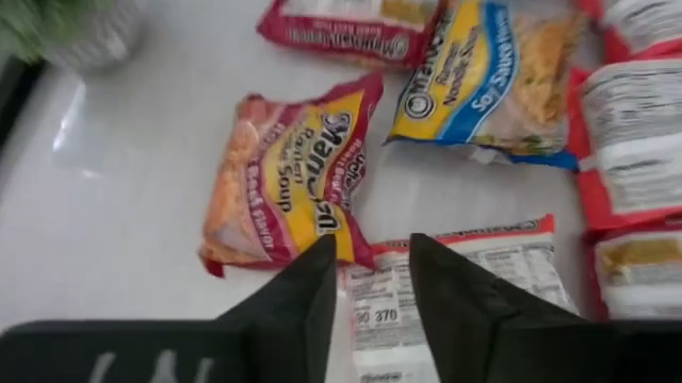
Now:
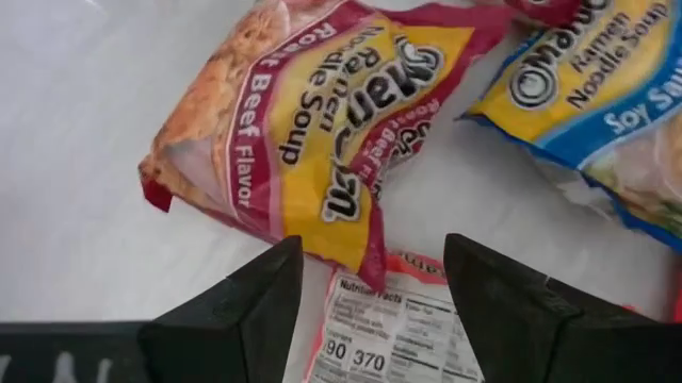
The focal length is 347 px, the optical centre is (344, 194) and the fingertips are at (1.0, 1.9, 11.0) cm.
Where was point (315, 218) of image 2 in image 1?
[313, 236]
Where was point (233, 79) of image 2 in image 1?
[237, 177]
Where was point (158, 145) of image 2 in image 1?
[207, 234]
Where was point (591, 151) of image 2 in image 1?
[472, 128]
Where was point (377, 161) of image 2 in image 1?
[338, 188]
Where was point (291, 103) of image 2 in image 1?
[274, 176]
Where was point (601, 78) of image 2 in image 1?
[458, 83]
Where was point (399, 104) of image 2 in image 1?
[336, 151]
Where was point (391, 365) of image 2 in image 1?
[401, 313]
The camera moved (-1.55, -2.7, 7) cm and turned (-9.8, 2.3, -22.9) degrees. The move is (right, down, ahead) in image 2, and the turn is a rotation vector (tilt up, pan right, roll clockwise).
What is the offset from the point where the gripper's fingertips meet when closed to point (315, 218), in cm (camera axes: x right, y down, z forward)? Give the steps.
Same point in image 1: (313, 236)
Lens distortion: small
With the camera's turn undone = (313, 236) rotated by (9.8, -2.3, 22.9) degrees = (297, 160)
Shift in y = 160 - 218 = -58 px
Pixels from centre = 160 - 194 = -34 px
Depth = (focal length * move down - pixels from centre * move ahead) / shift = (347 * (-2.7) - (-34) * 7) / (-58) = (-936.9 - (-238)) / (-58) = -698.9 / (-58) = 12.0 cm
Right of the camera = (x - centre x) * depth / focal length = (315 - 344) * 12.0 / 347 = -1.0 cm
Down from the camera = (y - centre y) * depth / focal length = (218 - 194) * 12.0 / 347 = 0.8 cm
From the fingertips = (right, down, depth) - fingertips = (-1.0, 0.8, 12.0) - (1.0, 1.9, 11.0) = (-2.0, -1.1, 1.0) cm
Is that point where the fingertips would close? maybe
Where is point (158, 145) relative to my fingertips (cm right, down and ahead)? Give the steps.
Same point in image 1: (207, 234)
Lens distortion: small
With the camera's turn undone = (207, 234) rotated by (9.8, -2.3, 22.9) degrees = (197, 115)
Shift in x = 197 - 158 = 39 px
Pixels from centre = 197 - 344 = -147 px
Depth = (focal length * move right - pixels from centre * move ahead) / shift = (347 * (-1.55) - (-147) * 7) / 39 = (-537.85 - (-1029)) / 39 = 491.15 / 39 = 12.6 cm
Right of the camera = (x - centre x) * depth / focal length = (158 - 344) * 12.6 / 347 = -6.8 cm
Down from the camera = (y - centre y) * depth / focal length = (145 - 194) * 12.6 / 347 = -1.8 cm
From the fingertips = (right, down, depth) - fingertips = (-6.8, -1.8, 12.6) - (1.0, 1.9, 11.0) = (-7.8, -3.7, 1.6) cm
Is that point where the fingertips would close? no
